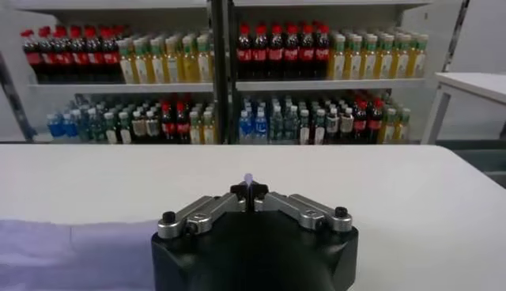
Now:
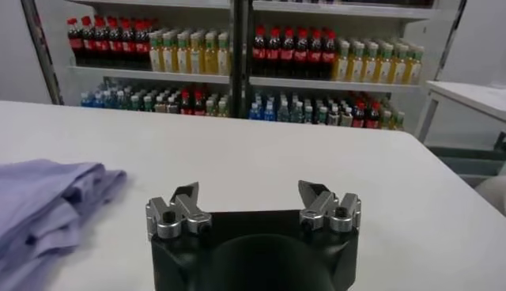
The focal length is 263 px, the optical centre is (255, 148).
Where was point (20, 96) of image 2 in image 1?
out of view
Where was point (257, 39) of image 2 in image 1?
[241, 39]
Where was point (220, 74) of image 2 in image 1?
[203, 82]
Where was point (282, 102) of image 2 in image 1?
[275, 107]
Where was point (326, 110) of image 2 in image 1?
[323, 113]
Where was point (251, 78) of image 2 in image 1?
[237, 84]
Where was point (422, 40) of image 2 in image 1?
[424, 28]
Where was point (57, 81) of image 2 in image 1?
[17, 103]
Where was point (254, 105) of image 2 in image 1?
[243, 113]
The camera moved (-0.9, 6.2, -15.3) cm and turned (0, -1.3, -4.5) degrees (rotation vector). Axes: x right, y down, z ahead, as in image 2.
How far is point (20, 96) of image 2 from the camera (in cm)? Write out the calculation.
In image 1: out of view, so can't triangulate
Depth ~ 216.9 cm
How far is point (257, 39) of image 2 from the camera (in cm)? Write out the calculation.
In image 1: (241, 39)
Lens distortion: small
Without the rotation = (241, 39) rotated by (0, 1.3, 4.5) degrees = (256, 39)
Disparity in x = 256 - 257 = -1 px, too small to triangulate
Depth ~ 131.5 cm
